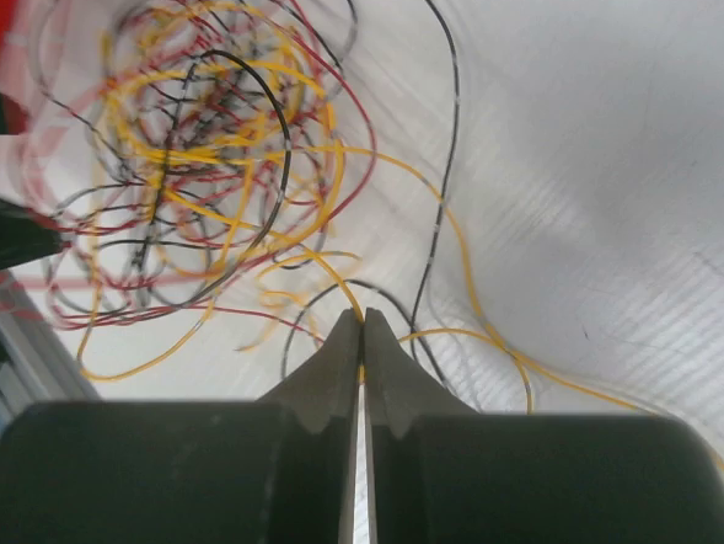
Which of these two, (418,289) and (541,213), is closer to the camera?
(541,213)

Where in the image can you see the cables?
(203, 156)

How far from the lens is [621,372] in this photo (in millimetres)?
169

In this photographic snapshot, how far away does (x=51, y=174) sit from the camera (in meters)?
0.286

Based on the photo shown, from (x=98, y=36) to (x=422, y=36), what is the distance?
0.187 metres

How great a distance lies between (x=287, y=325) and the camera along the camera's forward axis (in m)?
0.226

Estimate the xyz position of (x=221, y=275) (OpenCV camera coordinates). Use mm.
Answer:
(-70, 1, 239)

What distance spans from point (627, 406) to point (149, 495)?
179 mm

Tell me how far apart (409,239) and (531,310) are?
55 millimetres

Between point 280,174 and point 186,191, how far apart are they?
0.181ft

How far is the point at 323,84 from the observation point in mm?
205

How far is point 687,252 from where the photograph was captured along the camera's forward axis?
0.157m

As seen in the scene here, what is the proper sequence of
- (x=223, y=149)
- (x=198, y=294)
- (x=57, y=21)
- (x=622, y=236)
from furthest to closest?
(x=57, y=21) → (x=198, y=294) → (x=223, y=149) → (x=622, y=236)

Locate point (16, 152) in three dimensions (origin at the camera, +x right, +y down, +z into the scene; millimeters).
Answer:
(-218, -76, 299)

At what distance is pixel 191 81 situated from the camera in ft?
0.759

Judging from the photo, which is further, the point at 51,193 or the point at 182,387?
the point at 51,193

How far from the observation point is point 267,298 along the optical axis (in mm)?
229

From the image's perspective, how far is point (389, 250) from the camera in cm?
20.1
